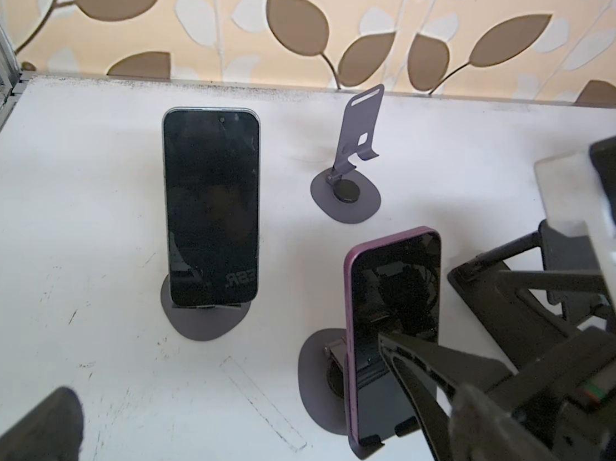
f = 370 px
Q1. is the purple-edged phone to the right of the robot's gripper?
A1. Yep.

Q2. To back the gripper away from the round-based phone stand near (322, 381) along the image's horizontal axis, should it move left or right?
A2. Left.

Q3. Does the round-based phone stand near (322, 381) need to move down or up in the image so that it reaches the purple-edged phone?
A3. Up.

